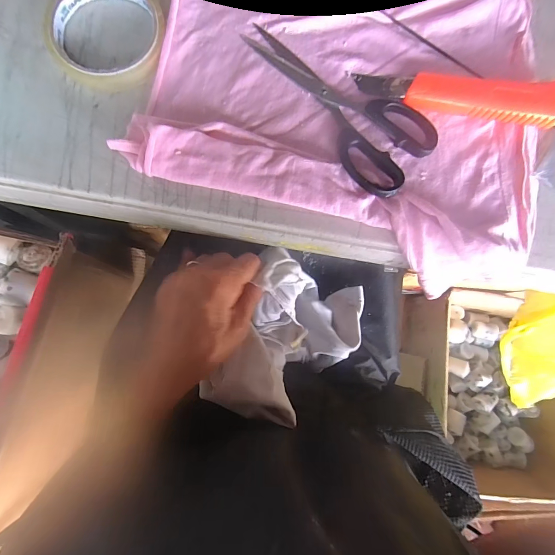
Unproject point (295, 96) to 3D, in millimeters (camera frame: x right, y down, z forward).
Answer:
(14, -143, 253)

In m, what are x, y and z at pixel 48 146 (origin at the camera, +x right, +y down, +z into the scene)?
(-0.172, -0.098, 0.239)

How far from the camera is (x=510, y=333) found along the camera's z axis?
0.346 m

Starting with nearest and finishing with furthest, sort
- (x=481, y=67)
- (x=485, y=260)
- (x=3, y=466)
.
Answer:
(x=485, y=260) < (x=481, y=67) < (x=3, y=466)

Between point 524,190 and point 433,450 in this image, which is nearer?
point 524,190

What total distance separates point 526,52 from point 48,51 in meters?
0.393

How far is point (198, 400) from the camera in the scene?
290 mm

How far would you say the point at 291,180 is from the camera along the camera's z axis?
0.239 meters

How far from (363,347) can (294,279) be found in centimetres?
16.4

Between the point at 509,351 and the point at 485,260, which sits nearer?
the point at 485,260

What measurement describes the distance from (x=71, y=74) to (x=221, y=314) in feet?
0.715

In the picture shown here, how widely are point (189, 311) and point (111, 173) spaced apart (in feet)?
0.399

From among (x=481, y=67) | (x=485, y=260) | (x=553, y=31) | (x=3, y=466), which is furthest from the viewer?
(x=3, y=466)

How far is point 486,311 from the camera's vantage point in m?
0.758

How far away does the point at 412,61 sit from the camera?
0.865 ft

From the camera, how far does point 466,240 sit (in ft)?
0.772

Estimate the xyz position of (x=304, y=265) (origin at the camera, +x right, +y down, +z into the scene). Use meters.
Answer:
(0.035, -0.015, 0.404)

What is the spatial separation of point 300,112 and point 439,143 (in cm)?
11.7

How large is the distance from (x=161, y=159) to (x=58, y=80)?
0.110 meters

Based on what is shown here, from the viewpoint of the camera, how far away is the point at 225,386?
0.279 metres

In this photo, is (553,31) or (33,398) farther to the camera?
(33,398)

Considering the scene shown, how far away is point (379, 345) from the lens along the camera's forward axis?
0.388 metres

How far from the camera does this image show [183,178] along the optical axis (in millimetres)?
236
